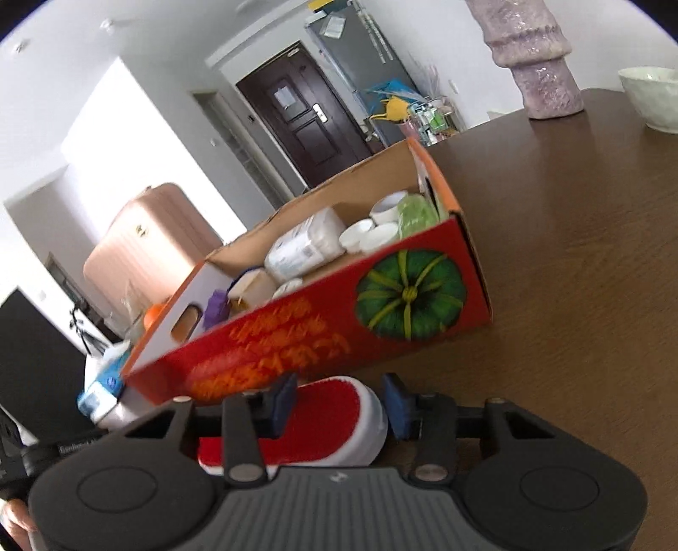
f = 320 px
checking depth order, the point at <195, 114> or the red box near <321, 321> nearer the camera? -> the red box near <321, 321>
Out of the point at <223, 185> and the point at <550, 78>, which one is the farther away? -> the point at <223, 185>
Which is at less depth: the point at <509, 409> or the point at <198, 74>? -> the point at <509, 409>
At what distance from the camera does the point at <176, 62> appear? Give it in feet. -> 8.0 feet
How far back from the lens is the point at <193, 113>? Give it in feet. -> 8.3 feet
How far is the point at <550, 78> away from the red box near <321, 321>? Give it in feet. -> 1.5 feet
